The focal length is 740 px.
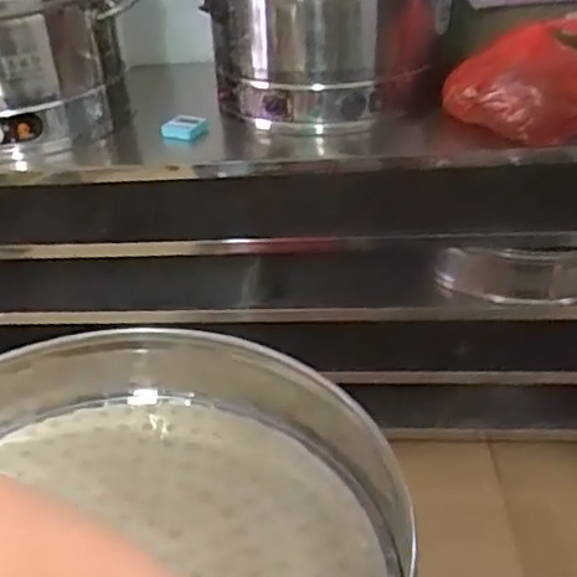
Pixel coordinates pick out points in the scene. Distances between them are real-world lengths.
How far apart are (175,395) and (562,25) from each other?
95.8cm

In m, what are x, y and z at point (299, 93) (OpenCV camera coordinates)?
(0.019, -0.366, 1.434)

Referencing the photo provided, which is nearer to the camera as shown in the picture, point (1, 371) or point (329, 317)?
point (1, 371)

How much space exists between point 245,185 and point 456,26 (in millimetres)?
485

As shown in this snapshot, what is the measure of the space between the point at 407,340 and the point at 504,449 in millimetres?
360

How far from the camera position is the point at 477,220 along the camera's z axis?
176.4 cm

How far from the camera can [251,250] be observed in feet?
4.97

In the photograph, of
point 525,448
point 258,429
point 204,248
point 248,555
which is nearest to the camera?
point 248,555

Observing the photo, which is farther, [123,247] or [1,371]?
[123,247]

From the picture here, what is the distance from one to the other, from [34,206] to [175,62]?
63.2 centimetres

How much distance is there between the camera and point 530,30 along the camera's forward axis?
1348 millimetres

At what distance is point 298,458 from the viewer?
2.466 feet

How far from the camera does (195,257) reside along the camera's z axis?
153.4 cm

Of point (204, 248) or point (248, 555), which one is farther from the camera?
point (204, 248)

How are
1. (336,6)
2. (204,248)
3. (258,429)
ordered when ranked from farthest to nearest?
(204,248), (336,6), (258,429)

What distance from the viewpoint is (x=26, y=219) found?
1.52m

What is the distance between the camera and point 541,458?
5.607ft

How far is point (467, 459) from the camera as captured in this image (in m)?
1.72

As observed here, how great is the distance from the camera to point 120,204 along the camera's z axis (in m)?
1.49

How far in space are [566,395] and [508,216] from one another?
411 millimetres

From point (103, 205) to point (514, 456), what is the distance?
3.482 feet

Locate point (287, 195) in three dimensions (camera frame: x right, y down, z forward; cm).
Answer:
(-0.4, -17.8, 144.7)

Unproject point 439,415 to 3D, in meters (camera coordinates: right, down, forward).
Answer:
(0.337, 0.285, 1.693)
